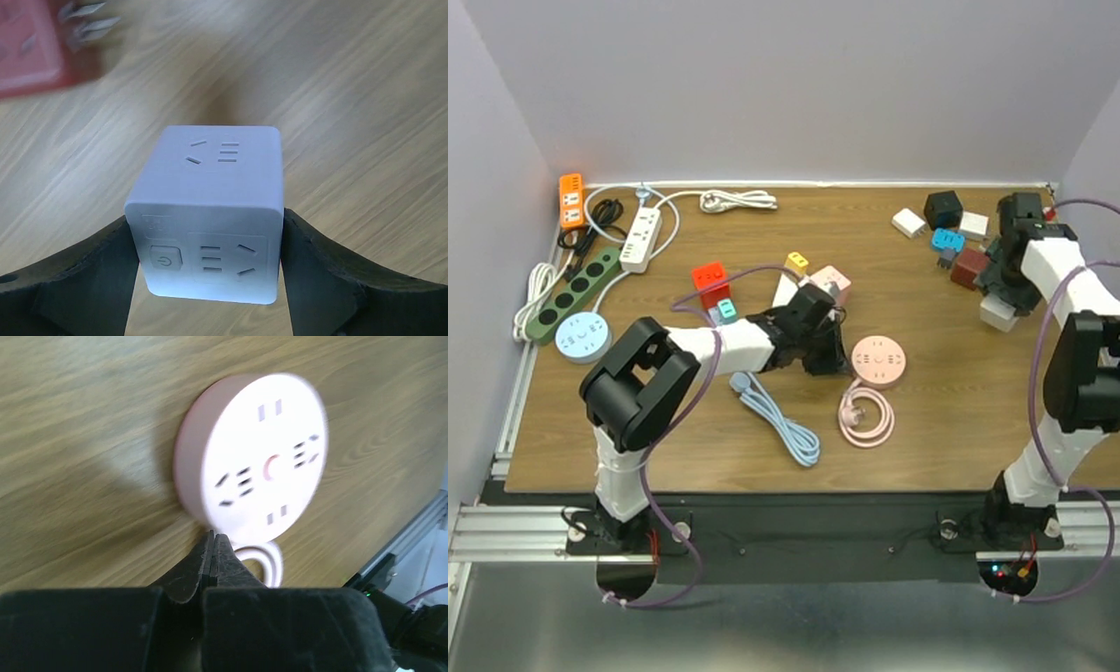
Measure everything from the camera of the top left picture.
> Which of the white cube-shaped socket block near [212, 216] and the red plug adapter near [14, 36] is the camera farther from?
The red plug adapter is the more distant one.
> I want to know how far the surface at [354, 86] is from the camera. In m, please.
Roughly 0.221 m.
> Work out how far the surface at [435, 21] is from the camera's viewpoint. In m, please.
0.211 m from the camera.
> Say the depth of the surface at [267, 71]. In m, please.
It's roughly 0.214 m from the lens.
> How far is it from the white cube-shaped socket block near [212, 216] over to the red plug adapter near [14, 36] (m)?
Around 0.120 m.
